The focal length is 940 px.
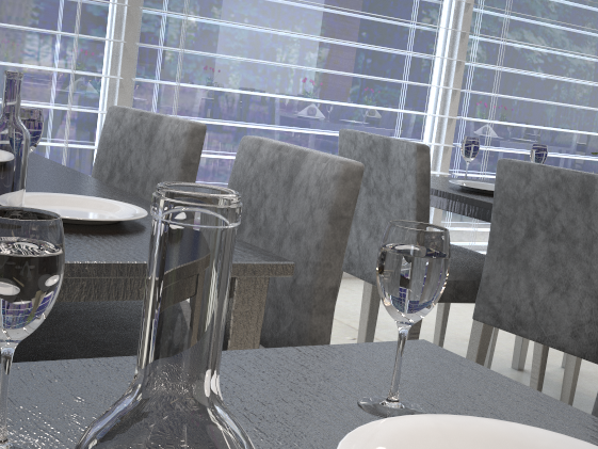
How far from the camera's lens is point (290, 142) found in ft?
14.1

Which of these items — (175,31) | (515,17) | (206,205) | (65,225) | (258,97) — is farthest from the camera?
(515,17)

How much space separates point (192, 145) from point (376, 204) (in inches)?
25.7

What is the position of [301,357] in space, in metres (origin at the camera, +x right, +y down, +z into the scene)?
(0.00, 0.11, 0.81)

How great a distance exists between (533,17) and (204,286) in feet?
16.4

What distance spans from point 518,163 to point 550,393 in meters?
1.22

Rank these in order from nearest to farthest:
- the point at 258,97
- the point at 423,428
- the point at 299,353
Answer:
the point at 423,428, the point at 299,353, the point at 258,97

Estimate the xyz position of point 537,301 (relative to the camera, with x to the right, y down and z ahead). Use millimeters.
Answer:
(513, 165, 2028)

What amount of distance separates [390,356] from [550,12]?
4544mm

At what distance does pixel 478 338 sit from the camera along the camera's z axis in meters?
2.17

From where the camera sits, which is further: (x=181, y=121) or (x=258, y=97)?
(x=258, y=97)

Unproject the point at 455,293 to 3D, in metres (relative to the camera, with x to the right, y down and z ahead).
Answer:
(0.38, 0.17, 2.31)

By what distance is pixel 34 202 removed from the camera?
54.9 inches

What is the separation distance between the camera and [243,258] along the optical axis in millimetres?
1206

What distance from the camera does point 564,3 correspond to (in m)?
5.07

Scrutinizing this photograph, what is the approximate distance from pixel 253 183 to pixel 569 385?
4.15ft

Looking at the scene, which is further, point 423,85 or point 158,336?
point 423,85

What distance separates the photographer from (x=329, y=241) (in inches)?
55.0

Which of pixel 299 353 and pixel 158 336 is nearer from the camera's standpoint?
pixel 158 336

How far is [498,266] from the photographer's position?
6.91ft

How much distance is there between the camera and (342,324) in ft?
11.5

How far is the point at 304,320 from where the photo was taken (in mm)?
1414

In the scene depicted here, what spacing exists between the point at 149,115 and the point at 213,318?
1814 millimetres
